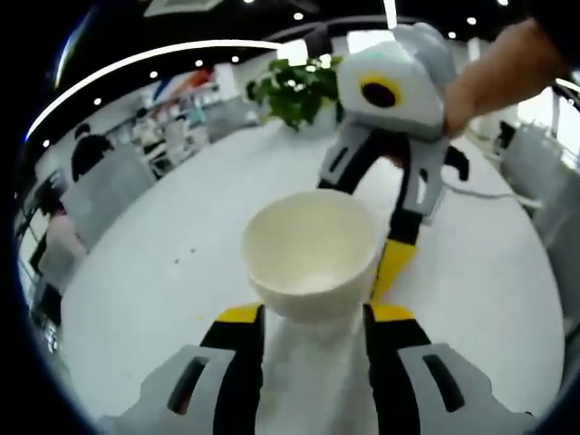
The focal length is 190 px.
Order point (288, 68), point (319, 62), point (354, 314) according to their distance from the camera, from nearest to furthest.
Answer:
point (354, 314) < point (288, 68) < point (319, 62)

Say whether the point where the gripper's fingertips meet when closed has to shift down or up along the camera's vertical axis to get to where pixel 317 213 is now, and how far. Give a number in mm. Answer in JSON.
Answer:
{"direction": "up", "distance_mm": 57}

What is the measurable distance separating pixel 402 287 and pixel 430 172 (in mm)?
120

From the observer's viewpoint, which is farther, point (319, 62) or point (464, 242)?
point (319, 62)

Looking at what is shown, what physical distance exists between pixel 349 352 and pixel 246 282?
0.140 m

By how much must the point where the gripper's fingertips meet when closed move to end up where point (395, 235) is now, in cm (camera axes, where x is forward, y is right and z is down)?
(0.2, 6.3, -4.2)

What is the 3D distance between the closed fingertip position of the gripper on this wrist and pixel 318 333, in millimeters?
62

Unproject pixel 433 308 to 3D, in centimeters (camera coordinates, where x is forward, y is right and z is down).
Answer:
(15.0, 12.5, 8.5)

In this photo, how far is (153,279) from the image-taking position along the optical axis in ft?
0.755

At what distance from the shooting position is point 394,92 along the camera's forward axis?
0.296 ft

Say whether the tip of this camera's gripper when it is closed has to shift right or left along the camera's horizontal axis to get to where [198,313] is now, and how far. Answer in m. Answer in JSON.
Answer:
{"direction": "left", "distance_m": 0.129}

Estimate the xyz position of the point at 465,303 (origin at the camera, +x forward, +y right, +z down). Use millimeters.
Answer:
(141, 166, 85)

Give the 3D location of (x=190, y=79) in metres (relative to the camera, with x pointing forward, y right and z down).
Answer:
(3.410, -3.247, -3.946)

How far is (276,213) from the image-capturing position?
0.405 ft

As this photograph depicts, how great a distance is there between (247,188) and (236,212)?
0.281 feet

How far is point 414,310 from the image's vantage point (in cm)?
15.5

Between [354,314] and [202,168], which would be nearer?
[354,314]

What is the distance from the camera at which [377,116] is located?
0.118 meters

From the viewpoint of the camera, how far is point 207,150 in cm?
80.9

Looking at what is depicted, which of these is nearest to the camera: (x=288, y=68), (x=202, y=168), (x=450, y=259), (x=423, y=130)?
(x=423, y=130)

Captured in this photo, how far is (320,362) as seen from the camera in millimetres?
136

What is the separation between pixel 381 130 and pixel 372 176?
22.6 centimetres

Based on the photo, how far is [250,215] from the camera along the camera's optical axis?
318 mm

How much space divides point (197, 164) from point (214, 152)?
10.7 cm

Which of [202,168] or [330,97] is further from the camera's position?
[202,168]

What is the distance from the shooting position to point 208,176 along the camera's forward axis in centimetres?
51.1

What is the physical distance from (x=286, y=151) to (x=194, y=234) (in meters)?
0.354
